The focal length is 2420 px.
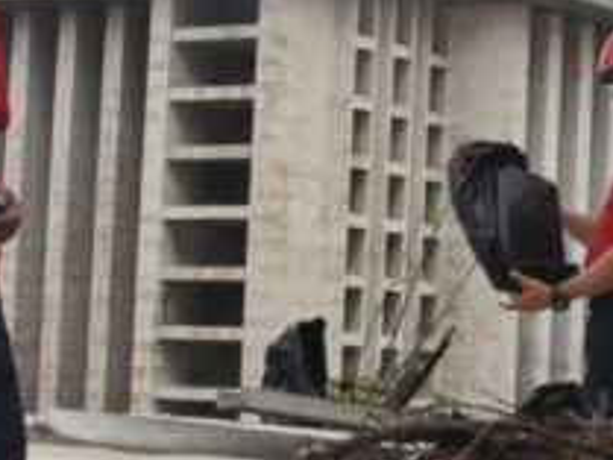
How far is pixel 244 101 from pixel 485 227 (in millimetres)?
30221

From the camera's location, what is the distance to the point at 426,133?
39775 millimetres

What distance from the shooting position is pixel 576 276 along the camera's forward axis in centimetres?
636

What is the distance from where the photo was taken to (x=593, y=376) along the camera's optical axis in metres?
6.31

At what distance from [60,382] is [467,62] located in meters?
8.51

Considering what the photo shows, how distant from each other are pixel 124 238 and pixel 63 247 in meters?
1.23

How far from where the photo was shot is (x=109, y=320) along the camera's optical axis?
126 ft

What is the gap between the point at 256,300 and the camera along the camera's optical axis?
116ft

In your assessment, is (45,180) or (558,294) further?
(45,180)

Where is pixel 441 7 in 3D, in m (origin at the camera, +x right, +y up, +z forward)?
(2.22, 3.69, 40.46)

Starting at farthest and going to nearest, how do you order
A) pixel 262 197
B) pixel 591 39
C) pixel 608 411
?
pixel 591 39
pixel 262 197
pixel 608 411

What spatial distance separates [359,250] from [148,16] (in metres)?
5.41

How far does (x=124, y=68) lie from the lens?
130 feet

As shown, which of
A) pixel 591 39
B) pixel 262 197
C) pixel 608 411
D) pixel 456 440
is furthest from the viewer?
pixel 591 39

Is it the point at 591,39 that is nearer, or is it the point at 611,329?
the point at 611,329

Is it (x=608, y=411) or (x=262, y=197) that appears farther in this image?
(x=262, y=197)

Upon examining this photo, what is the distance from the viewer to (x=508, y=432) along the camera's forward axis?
3.63 m

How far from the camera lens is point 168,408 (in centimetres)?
3633

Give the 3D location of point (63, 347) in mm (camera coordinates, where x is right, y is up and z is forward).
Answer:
(-3940, -1905, 39143)

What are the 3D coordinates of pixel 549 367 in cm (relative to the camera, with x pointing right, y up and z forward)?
(403, -229, 4083)

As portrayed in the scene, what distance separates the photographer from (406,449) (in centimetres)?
370

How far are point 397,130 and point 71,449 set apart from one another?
15292 millimetres

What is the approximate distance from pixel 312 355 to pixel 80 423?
12031mm
